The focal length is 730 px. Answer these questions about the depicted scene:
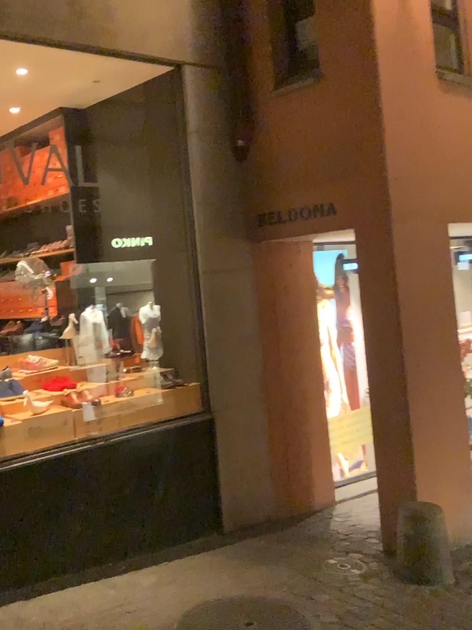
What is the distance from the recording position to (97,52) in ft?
15.1

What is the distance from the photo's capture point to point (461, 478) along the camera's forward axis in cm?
513

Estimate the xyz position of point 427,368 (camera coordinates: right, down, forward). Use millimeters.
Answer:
(1234, 342, 4825)

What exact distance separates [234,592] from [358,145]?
2846 millimetres

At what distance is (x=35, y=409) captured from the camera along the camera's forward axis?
14.8 ft

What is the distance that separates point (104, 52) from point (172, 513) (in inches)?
122

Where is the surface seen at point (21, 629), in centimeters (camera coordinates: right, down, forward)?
(-107, 156, 369)

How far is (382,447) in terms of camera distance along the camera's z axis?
4917mm

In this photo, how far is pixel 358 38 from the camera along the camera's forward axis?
15.8 feet

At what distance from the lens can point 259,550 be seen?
4.89 metres

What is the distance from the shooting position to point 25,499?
170 inches

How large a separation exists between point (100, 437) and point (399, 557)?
1.98 metres

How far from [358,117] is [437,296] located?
4.21ft

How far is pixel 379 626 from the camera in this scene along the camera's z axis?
378cm

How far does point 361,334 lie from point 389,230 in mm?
706

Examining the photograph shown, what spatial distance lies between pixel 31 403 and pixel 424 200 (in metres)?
2.87

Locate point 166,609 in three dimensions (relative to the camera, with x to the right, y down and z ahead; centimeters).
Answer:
(-37, 155, 395)

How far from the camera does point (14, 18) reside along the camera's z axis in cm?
423
